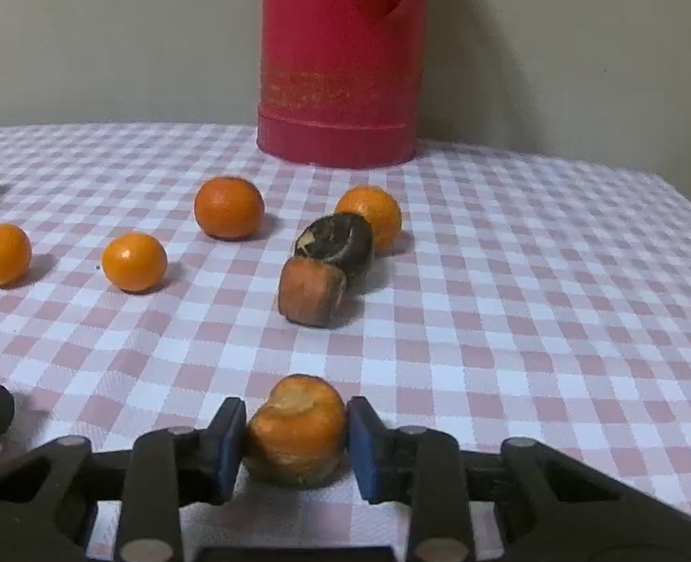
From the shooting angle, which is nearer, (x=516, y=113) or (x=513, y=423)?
(x=513, y=423)

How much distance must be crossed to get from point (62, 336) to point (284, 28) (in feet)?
1.000

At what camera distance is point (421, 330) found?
235 millimetres

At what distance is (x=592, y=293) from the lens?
27.8 centimetres

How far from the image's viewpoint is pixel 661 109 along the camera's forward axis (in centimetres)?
50.4

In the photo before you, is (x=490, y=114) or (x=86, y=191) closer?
(x=86, y=191)

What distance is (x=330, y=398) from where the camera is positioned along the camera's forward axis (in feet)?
0.448

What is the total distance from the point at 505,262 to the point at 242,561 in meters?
0.275

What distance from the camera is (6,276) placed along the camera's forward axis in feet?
0.740

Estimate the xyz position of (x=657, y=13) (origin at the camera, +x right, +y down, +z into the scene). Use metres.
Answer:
(0.379, -0.313, 0.446)

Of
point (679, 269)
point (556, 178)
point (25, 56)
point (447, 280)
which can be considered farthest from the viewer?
point (25, 56)

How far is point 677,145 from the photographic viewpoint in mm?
523

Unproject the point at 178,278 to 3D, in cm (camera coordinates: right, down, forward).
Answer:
(-8.8, -0.1, 25.5)

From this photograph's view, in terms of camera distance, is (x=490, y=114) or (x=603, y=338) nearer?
(x=603, y=338)

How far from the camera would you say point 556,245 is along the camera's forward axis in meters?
0.332

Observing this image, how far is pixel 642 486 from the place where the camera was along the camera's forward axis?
0.518 ft

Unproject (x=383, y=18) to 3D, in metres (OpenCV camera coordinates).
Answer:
(0.034, -0.207, 0.358)

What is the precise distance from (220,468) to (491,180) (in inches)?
15.34

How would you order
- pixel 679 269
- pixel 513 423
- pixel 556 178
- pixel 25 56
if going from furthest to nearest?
pixel 25 56 > pixel 556 178 > pixel 679 269 > pixel 513 423

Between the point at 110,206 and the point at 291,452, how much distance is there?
0.273 m

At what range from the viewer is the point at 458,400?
0.196 meters

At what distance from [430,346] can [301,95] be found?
0.861ft

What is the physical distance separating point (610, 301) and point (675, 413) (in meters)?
0.093
